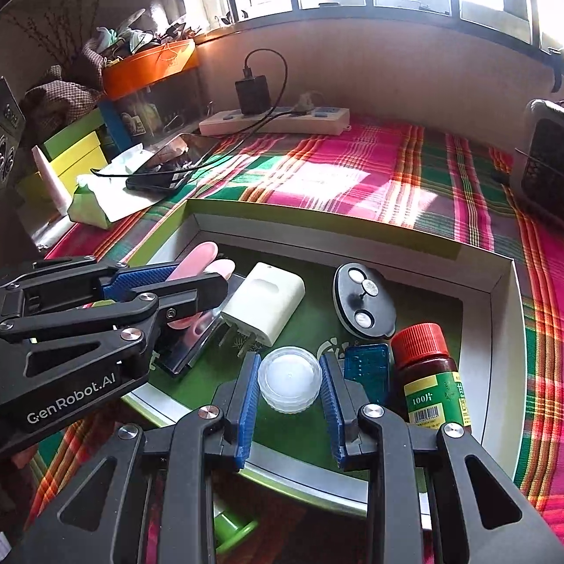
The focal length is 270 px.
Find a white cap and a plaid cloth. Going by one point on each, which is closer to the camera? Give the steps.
White cap: pixel (289, 379), depth ≈ 11.3 cm
Plaid cloth: pixel (401, 174), depth ≈ 25.1 cm
Compare the depths: 11.3 < 25.1
Answer: white cap
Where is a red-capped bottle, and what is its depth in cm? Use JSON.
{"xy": [425, 391], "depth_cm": 9.5}
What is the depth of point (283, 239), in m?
0.190
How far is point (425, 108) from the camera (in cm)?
32.4
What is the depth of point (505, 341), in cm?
11.1
